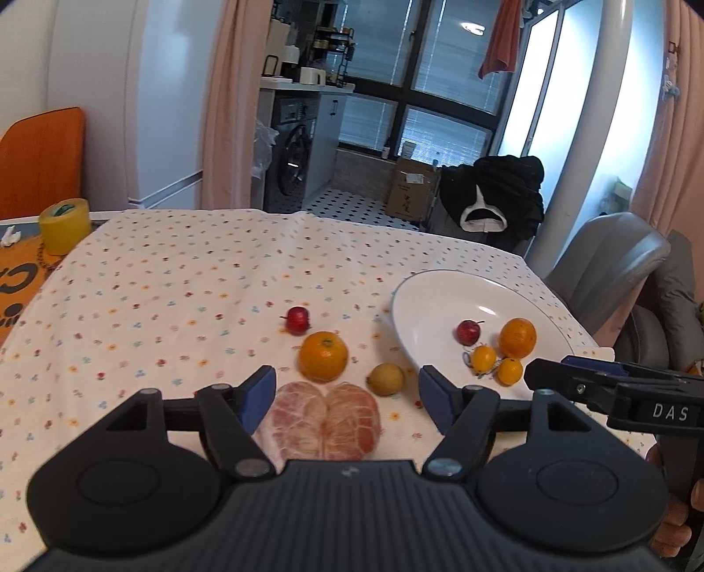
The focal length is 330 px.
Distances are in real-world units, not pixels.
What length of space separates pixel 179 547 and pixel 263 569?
1.4 centimetres

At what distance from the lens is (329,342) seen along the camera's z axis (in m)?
0.248

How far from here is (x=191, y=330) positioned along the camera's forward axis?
0.267m

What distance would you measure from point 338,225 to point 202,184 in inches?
32.63

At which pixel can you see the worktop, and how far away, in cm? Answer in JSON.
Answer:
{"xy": [154, 308], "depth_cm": 27.5}

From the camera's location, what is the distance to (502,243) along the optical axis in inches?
45.61

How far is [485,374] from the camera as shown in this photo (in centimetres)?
28.9

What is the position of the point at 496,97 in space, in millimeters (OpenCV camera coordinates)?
(1210, -1620, 2132)

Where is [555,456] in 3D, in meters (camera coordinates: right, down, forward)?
(0.045, 0.035, 0.055)

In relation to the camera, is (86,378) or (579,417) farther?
(86,378)

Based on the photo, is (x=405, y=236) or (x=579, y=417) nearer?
(x=579, y=417)

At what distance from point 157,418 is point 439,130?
291.0cm

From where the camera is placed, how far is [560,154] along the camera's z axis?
1.108m

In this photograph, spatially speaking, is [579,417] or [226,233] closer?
[579,417]

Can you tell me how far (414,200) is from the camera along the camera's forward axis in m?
2.425

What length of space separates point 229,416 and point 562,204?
140.1 cm

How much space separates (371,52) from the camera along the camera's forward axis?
7.251 feet

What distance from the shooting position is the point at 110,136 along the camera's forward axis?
65.7 centimetres
